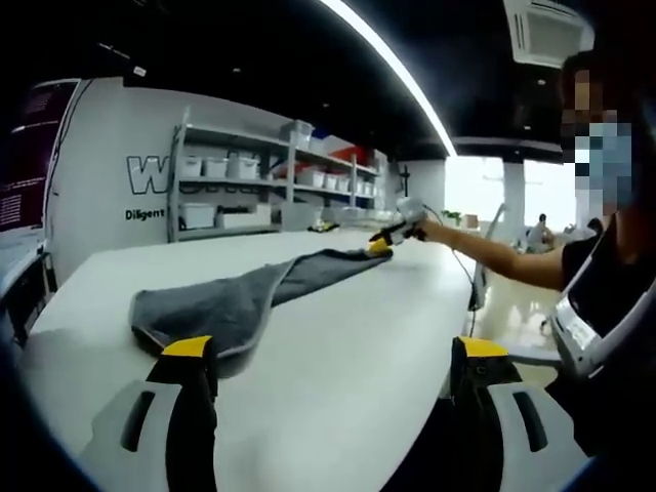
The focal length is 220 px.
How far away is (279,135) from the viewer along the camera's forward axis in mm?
3070

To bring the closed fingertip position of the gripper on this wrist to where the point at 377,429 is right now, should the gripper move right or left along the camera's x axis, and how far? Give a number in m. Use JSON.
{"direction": "right", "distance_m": 0.036}

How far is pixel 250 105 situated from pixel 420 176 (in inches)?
192.34

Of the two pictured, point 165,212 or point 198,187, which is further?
point 198,187

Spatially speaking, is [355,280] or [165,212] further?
[165,212]

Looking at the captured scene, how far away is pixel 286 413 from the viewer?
13.1cm

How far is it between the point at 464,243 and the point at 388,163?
593.5 centimetres

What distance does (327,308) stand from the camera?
338 millimetres

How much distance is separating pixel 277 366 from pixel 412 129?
17.649ft

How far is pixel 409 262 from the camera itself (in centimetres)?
66.1

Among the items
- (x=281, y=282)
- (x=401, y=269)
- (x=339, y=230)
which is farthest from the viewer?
(x=339, y=230)

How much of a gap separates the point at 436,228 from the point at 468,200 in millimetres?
5636

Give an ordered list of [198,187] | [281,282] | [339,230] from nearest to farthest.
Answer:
[281,282] → [339,230] → [198,187]

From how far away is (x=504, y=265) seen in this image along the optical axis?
0.437 m

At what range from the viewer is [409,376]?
0.175 metres

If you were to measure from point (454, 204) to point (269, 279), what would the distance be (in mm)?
6030

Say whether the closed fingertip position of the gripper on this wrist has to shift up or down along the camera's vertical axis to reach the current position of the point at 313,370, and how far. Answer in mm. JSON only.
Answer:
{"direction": "down", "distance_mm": 73}

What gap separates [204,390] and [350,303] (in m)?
0.301

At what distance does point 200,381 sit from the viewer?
7.5 cm

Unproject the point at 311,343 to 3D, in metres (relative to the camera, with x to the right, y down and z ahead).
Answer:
(-0.025, 0.116, 0.237)

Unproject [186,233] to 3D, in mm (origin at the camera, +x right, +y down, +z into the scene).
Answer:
(-1535, -127, 1908)

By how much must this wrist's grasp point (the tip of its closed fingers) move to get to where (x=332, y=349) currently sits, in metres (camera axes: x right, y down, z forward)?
(0.003, 0.067, 0.103)

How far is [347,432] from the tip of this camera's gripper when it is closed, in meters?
0.087

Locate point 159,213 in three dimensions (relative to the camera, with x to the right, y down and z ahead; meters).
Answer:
(-2.063, -0.376, 1.970)

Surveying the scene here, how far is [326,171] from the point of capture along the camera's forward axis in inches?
170.19

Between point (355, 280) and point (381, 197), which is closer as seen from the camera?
point (355, 280)

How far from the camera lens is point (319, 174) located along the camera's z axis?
3.299 m
